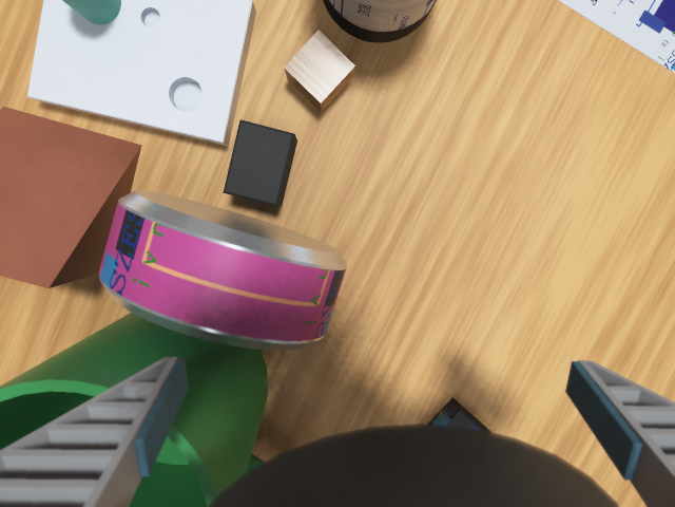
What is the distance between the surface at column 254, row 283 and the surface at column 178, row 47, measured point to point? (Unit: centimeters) 12 cm
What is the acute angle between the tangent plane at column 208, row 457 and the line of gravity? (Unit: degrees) 0°
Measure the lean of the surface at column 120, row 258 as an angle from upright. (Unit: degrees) 48°
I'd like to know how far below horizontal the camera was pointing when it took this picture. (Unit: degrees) 84°
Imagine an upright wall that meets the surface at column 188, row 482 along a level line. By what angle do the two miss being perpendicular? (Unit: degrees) 90°
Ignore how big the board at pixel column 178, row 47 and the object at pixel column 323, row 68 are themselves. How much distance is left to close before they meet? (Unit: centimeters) 2 cm
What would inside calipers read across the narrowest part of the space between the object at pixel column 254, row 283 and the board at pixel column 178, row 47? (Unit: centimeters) 3 cm
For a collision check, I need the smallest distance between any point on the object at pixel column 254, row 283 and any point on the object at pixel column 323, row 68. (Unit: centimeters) 5 cm
